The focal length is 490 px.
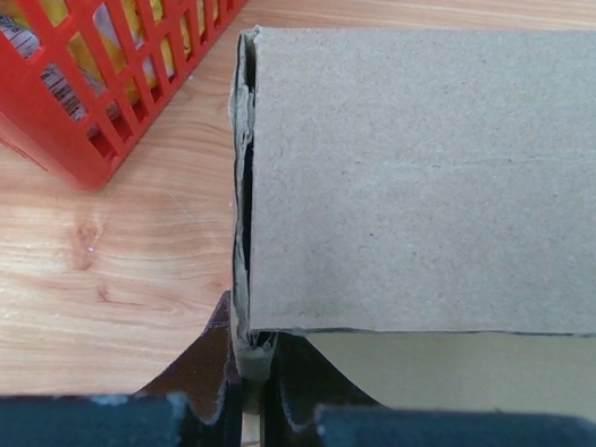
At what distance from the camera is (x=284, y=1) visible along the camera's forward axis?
0.321 meters

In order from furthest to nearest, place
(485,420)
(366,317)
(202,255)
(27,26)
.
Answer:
(202,255)
(27,26)
(366,317)
(485,420)

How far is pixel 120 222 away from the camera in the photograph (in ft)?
0.864

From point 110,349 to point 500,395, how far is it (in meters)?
0.192

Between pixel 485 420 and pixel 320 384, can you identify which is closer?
pixel 485 420

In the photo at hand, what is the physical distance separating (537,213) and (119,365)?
0.696 feet

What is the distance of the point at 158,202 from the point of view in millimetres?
268

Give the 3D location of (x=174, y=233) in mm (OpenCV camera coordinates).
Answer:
(-68, 5, 263)

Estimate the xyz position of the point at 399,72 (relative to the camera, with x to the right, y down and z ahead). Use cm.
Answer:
(1.8, -2.8, 9.3)

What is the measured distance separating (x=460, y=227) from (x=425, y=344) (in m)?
0.169

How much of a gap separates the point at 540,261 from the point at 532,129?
0.024m

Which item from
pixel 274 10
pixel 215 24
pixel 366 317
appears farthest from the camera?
pixel 274 10

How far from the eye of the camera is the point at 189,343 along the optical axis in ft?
0.799

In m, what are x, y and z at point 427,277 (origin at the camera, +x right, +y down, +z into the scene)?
(0.021, 0.009, 0.082)

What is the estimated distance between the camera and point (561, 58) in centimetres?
9.7

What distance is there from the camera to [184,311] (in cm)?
24.9

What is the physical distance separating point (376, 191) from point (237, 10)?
254 millimetres

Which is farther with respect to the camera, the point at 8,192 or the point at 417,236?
the point at 8,192

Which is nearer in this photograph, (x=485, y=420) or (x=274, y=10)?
(x=485, y=420)

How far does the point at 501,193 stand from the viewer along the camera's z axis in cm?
8.8

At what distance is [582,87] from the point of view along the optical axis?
0.313 feet

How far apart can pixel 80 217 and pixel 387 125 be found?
8.71 inches

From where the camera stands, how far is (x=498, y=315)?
81 millimetres
